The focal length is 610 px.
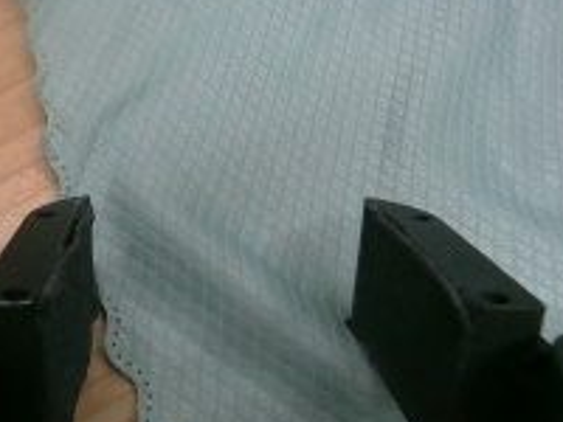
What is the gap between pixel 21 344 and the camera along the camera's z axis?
0.07 meters

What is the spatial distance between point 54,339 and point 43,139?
0.06 meters

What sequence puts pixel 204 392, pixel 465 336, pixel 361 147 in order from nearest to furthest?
pixel 465 336, pixel 204 392, pixel 361 147

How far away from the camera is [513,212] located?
13.1 centimetres

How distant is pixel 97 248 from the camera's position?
0.10m

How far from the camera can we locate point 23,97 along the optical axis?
12.3 cm

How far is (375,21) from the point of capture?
0.15 meters

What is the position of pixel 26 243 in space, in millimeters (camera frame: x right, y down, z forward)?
(-34, 4, 77)

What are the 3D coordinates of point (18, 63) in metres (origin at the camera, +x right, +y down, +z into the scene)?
(-0.058, -0.033, 0.126)

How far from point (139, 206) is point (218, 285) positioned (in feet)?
0.07

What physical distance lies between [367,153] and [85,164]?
0.189ft

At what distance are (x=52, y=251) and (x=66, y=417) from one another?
2.2cm

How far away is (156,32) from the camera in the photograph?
13.6 centimetres

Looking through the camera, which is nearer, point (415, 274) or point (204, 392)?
point (415, 274)

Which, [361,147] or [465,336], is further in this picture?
[361,147]

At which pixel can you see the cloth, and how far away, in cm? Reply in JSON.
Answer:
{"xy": [356, 43], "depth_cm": 14.4}

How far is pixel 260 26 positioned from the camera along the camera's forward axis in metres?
0.14

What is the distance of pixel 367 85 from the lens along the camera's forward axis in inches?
5.46
